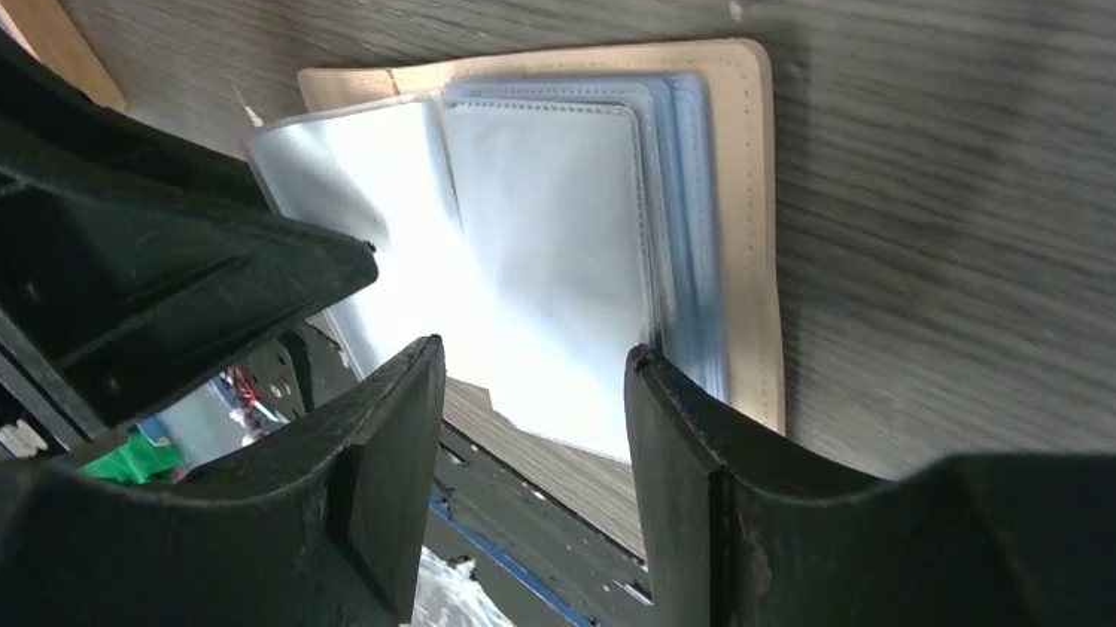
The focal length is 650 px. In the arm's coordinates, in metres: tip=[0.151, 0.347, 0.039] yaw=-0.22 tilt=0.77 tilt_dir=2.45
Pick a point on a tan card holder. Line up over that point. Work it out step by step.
Tan card holder: pixel (730, 60)
Going straight down, the gripper lands at: (565, 331)
Gap right in the picture ≈ 0.028 m
Gap up in the picture ≈ 0.068 m
Picture right, in the arm's axes = (cos(yaw), sin(yaw)) = (cos(-0.22), sin(-0.22)) = (0.976, -0.218)
Picture up, in the arm's axes = (-sin(yaw), cos(yaw)) = (0.218, 0.976)
Move = gap right × picture right + gap up × picture up = 0.028 × (0.976, -0.218) + 0.068 × (0.218, 0.976) = (0.042, 0.060) m
New position = tip + move = (0.151, 0.347) + (0.042, 0.060) = (0.193, 0.407) m
Distance to move = √(0.042² + 0.060²) = 0.073 m
Lined up before moving (within 0.02 m)? 0.073 ≥ 0.02, so no
